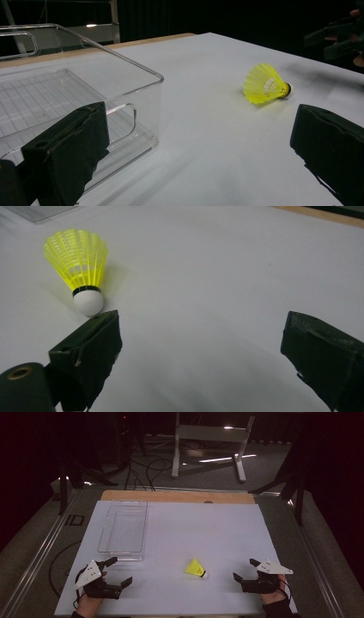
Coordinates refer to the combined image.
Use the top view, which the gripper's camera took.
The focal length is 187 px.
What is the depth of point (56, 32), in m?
0.306
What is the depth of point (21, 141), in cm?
9.6
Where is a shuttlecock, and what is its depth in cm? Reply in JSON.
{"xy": [264, 85], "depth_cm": 29.3}
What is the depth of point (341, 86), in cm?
40.1
